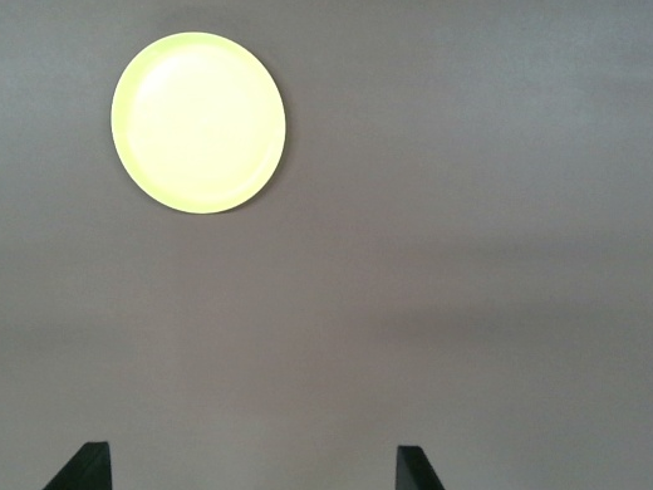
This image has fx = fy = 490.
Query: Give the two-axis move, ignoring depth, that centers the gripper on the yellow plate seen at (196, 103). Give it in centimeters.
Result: Left by 8.7 centimetres and up by 20.8 centimetres
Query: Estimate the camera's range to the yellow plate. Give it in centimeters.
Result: 52.2 centimetres
